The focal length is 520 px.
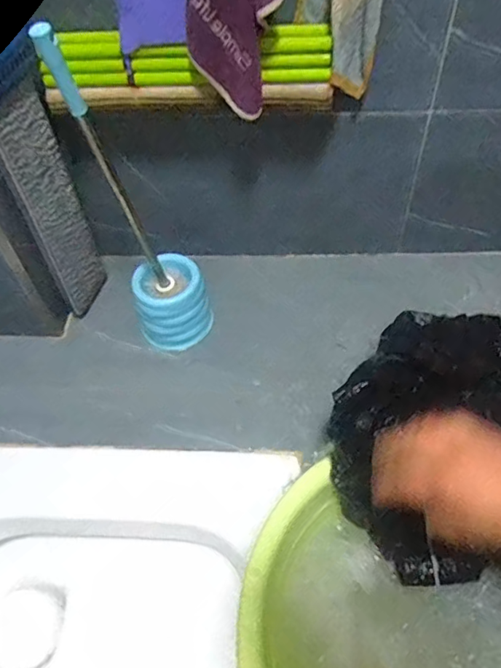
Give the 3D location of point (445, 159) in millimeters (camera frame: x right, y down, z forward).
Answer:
(306, -274, 822)

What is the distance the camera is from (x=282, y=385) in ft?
2.770

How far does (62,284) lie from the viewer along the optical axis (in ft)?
2.772

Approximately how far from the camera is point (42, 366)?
0.868 meters

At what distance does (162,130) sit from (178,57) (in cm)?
18.8

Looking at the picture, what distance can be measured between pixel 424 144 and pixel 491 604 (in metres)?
0.626

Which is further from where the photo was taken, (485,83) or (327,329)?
(327,329)

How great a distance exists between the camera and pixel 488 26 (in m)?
0.662

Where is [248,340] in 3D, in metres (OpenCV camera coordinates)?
(-0.003, 0.012, 0.908)

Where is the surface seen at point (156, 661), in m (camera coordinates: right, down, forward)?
(-0.145, 0.507, 0.810)

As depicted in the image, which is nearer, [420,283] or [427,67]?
[427,67]

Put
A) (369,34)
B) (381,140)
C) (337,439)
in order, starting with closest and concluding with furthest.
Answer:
(337,439)
(369,34)
(381,140)

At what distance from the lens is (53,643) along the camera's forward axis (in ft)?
2.564

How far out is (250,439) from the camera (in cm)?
78.2

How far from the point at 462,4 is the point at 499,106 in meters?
0.158

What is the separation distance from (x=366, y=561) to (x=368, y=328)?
401 millimetres

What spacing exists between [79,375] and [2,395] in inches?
5.06

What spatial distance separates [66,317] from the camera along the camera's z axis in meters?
0.902

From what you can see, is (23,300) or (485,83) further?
(23,300)

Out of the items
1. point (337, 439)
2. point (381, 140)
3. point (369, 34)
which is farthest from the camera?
point (381, 140)

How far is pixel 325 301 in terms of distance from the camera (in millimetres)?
933

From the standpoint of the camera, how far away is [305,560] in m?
0.582

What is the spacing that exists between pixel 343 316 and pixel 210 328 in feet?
0.756
